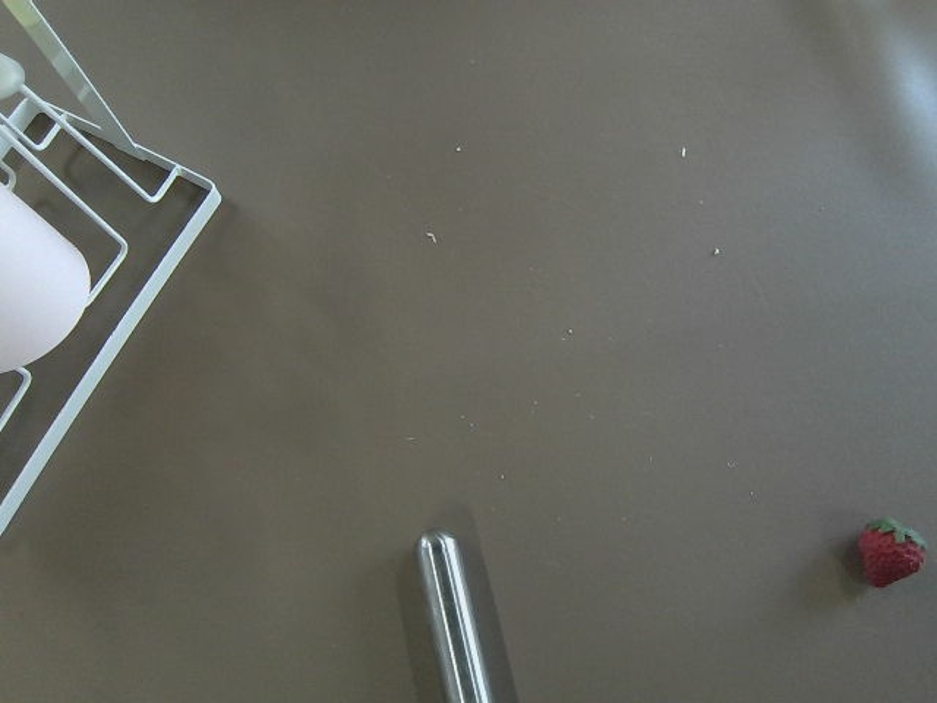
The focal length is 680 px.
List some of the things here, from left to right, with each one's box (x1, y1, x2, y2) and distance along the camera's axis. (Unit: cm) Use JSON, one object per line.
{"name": "white wire dish rack", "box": [0, 0, 221, 535], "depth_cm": 41.3}
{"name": "white cup", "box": [0, 186, 91, 372], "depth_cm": 27.8}
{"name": "silver metal rod", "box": [417, 532, 492, 703], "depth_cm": 34.6}
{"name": "red strawberry", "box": [859, 518, 927, 587], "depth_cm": 35.6}

